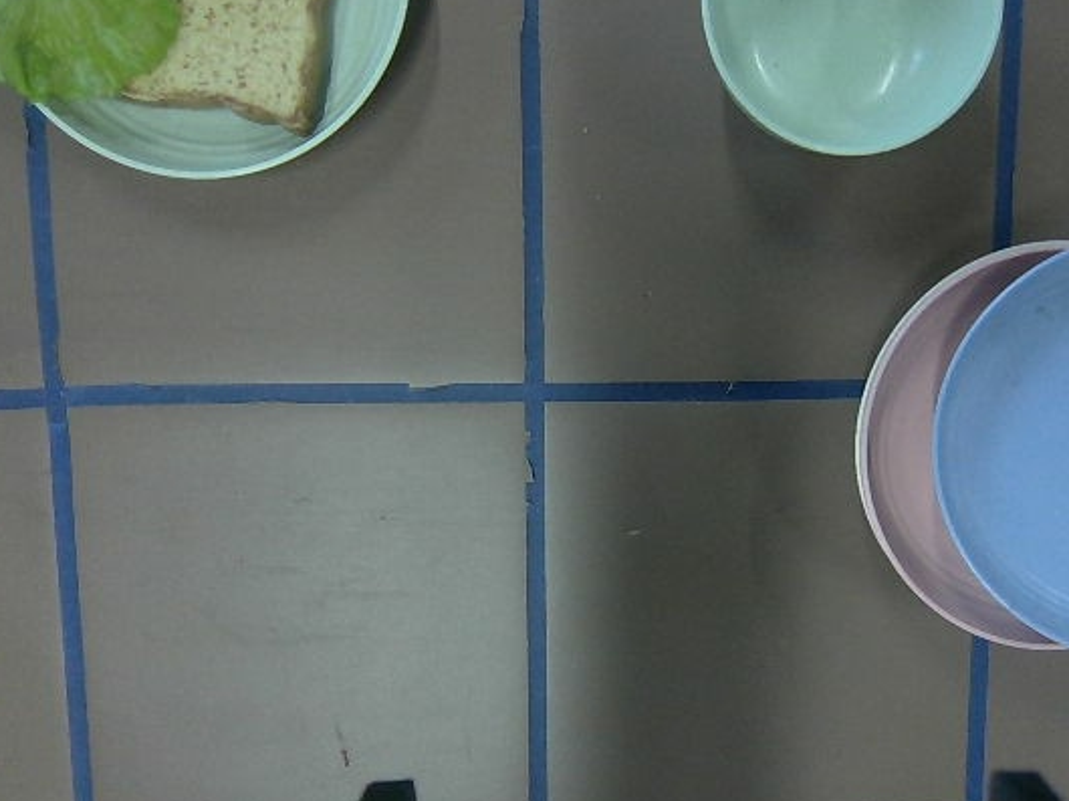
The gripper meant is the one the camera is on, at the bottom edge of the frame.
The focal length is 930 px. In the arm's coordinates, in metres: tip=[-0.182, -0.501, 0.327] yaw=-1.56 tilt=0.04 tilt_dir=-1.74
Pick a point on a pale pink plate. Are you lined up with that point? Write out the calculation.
Pale pink plate: at (894, 422)
Where the gripper would land: (623, 498)
Gap right in the image: about 0.140 m
Gap up in the image: about 0.039 m
Image right, in the arm's axes = (cos(yaw), sin(yaw)) = (cos(-1.56), sin(-1.56)) = (0.011, -1.000)
Image up, in the arm's axes = (-sin(yaw), cos(yaw)) = (1.000, 0.011)
Move = gap right * image right + gap up * image up = 0.140 * (0.011, -1.000) + 0.039 * (1.000, 0.011) = (0.041, -0.140) m
Target = tip + move = (-0.182, -0.501) + (0.041, -0.140) = (-0.141, -0.641) m
Length of the move = sqrt(0.041^2 + (-0.140)^2) = 0.146 m
Lined up (within 0.02 m)? 0.146 >= 0.02, so no
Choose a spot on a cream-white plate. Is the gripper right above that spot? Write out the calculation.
Cream-white plate: at (182, 144)
Where the gripper would land: (623, 498)
Gap right in the image: about -0.211 m
Gap up in the image: about 0.179 m
Image right, in the arm's axes = (cos(yaw), sin(yaw)) = (cos(-1.56), sin(-1.56)) = (0.011, -1.000)
Image up, in the arm's axes = (-sin(yaw), cos(yaw)) = (1.000, 0.011)
Move = gap right * image right + gap up * image up = -0.211 * (0.011, -1.000) + 0.179 * (1.000, 0.011) = (0.177, 0.213) m
Target = tip + move = (-0.182, -0.501) + (0.177, 0.213) = (-0.005, -0.288) m
Length of the move = sqrt(0.177^2 + 0.213^2) = 0.277 m
Lined up (within 0.02 m)? 0.277 >= 0.02, so no
